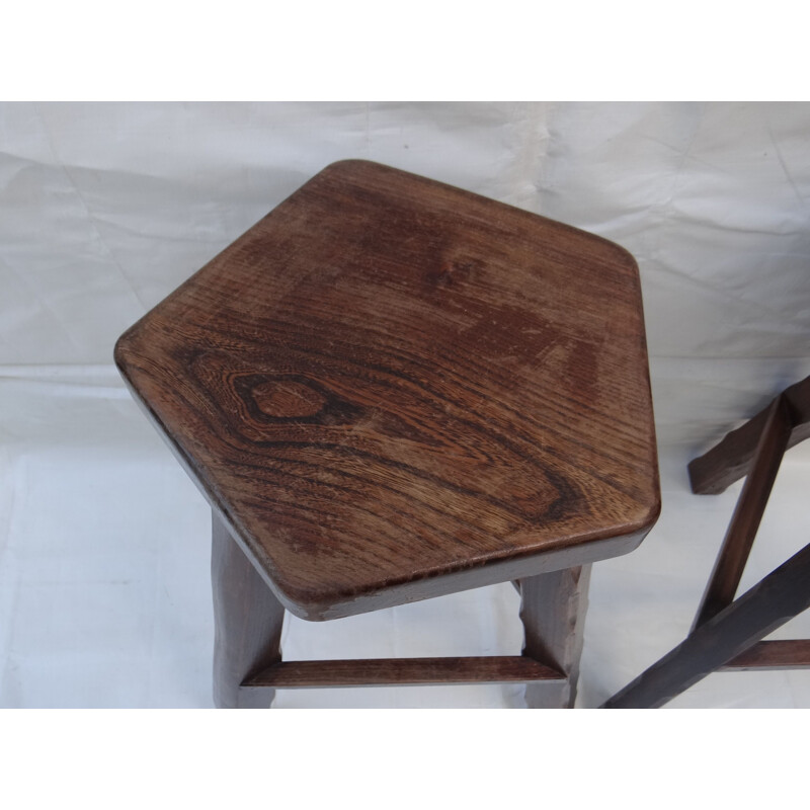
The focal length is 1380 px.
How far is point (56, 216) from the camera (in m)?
1.059
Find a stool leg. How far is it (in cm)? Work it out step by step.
Location: (241, 624)
Edges: (215, 514), (249, 707)
Apparent span = sqrt((249 - 215)**2 + (707 - 514)**2) = 196 px
Real span ~ 13.2 cm
Depth = focal length * real span / apparent span = 1380 * 13.2 / 196 = 92.9 cm
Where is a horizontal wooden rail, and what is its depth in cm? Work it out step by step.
Location: (403, 673)
Edges: (242, 685), (564, 676)
Apparent span = sqrt((564 - 242)**2 + (685 - 676)**2) = 322 px
Real span ~ 22.7 cm
Depth = focal length * real span / apparent span = 1380 * 22.7 / 322 = 97.3 cm
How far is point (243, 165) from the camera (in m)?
1.008
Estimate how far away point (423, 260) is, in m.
0.866
